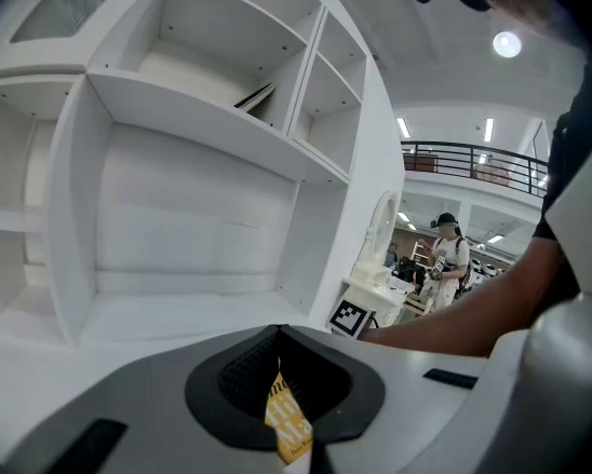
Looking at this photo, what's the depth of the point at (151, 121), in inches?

10.4 inches

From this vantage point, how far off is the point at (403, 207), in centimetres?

486.4 centimetres

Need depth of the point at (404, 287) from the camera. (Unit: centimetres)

136.3 centimetres

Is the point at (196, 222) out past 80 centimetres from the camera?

nope

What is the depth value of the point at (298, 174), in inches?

22.8 inches

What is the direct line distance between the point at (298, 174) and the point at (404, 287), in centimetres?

145.1 centimetres

